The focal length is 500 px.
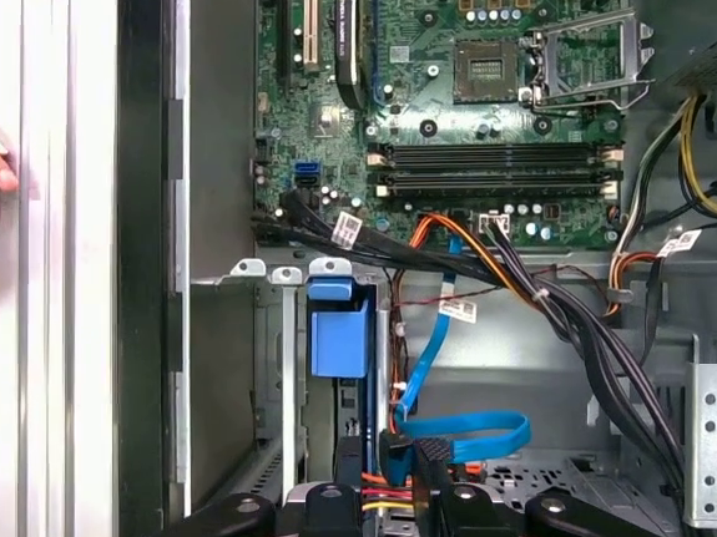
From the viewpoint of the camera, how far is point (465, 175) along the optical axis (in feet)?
1.070

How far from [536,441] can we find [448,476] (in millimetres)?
249

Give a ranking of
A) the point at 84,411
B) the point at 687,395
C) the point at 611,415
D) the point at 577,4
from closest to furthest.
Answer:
1. the point at 687,395
2. the point at 611,415
3. the point at 577,4
4. the point at 84,411

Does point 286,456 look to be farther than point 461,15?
No

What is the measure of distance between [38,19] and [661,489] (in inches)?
20.52

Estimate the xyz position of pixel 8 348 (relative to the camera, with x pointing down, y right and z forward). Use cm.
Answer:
(6.4, -28.2, 39.3)

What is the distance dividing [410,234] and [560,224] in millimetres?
99

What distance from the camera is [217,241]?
27.5cm

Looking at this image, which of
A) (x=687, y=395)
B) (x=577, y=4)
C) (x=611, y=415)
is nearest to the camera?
(x=687, y=395)

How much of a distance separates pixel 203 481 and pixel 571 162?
289 mm

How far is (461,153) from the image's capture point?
0.329m

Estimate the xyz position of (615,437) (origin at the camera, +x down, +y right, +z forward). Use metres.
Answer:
(0.117, 0.177, 0.338)

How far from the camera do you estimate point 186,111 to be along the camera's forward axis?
19.7 cm

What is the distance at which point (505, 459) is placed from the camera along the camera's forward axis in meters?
0.348

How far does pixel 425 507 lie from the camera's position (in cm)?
13.0

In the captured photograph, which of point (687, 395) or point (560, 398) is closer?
point (687, 395)

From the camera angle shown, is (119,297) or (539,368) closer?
(119,297)

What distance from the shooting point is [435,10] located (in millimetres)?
338

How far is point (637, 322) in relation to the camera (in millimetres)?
281

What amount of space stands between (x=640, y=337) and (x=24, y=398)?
444 millimetres

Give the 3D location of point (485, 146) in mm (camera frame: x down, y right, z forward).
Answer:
(-81, 84, 328)

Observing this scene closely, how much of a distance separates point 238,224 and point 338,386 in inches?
5.95

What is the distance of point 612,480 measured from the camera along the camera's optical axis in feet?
1.044
